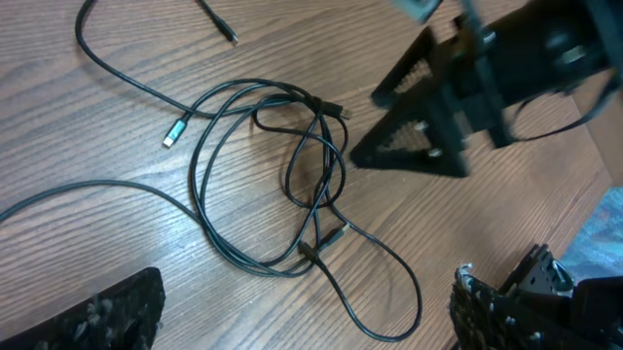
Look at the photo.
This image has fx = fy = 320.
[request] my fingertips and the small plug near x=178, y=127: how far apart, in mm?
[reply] 264 mm
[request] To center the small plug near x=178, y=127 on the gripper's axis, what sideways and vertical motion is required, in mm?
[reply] left 131 mm / down 22 mm
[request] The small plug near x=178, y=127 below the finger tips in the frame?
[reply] no
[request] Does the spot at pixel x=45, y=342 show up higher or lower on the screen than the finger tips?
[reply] lower
